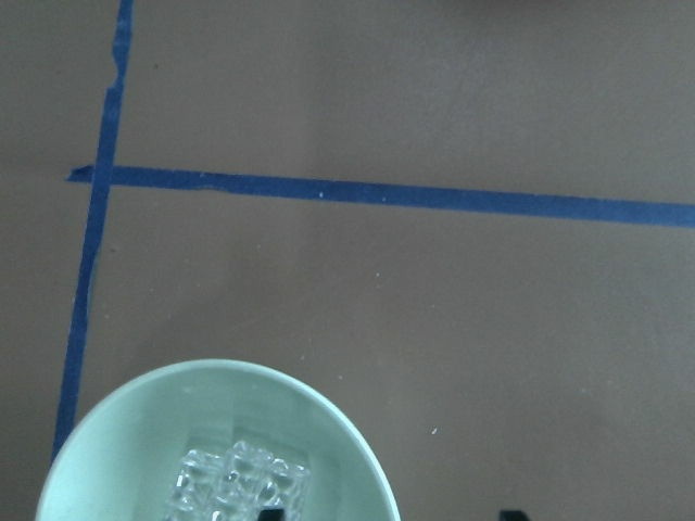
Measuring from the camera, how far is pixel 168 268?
24.7cm

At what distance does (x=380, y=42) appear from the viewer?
244 millimetres

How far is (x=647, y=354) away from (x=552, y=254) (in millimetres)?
58

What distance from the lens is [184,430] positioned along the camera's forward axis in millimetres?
214

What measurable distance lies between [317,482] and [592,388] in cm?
12.7

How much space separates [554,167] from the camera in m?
0.229

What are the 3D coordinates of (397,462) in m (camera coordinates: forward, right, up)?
(0.226, 0.022, -0.092)

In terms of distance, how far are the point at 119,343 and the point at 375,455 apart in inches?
5.29

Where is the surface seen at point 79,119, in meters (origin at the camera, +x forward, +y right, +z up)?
(0.260, -0.140, 0.072)

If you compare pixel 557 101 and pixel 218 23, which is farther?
pixel 218 23

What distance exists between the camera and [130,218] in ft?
0.827

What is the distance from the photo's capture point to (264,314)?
23.9 centimetres

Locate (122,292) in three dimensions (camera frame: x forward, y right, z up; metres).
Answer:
(0.249, -0.112, -0.017)

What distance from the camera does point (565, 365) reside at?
0.724 ft

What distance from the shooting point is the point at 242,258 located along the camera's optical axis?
0.243m

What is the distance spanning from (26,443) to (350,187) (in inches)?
8.02

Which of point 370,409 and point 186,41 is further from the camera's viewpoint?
point 186,41

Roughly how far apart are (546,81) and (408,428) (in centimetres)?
17.1

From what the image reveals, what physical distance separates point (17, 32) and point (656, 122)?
0.327 metres

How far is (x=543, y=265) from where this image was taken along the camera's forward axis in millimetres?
226
